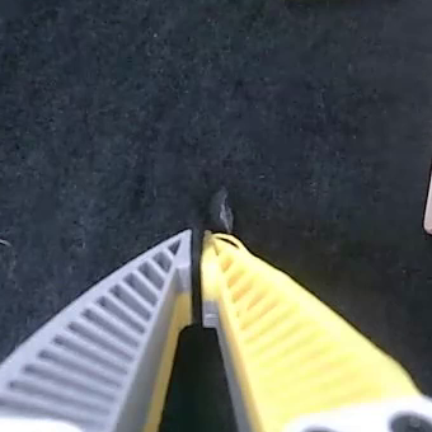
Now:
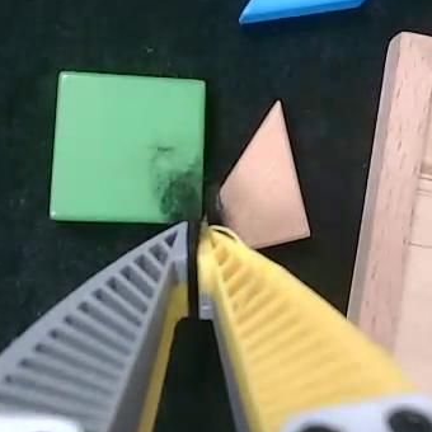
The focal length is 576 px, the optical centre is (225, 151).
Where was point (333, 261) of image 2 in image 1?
out of view
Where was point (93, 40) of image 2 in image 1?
out of view
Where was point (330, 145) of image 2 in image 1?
out of view
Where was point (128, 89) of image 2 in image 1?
out of view
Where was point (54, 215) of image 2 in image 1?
out of view
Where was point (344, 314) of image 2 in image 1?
out of view
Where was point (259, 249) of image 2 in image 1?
out of view
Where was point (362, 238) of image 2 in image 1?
out of view
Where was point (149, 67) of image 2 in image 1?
out of view
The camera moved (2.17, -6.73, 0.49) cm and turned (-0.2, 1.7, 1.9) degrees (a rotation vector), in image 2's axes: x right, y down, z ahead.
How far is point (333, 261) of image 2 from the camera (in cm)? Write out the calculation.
Match in image 1: out of view, so can't triangulate
Estimated depth ≈ 14.6 cm
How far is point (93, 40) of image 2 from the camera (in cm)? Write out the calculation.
Match in image 1: out of view, so can't triangulate
Estimated depth ≈ 14.6 cm
